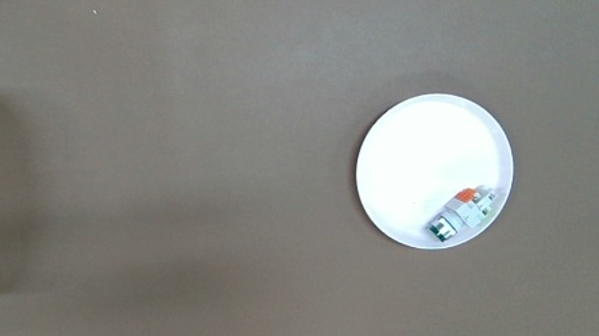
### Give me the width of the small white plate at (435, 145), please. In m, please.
Approx. 0.184 m.

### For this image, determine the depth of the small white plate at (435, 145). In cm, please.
Approx. 62.2 cm.

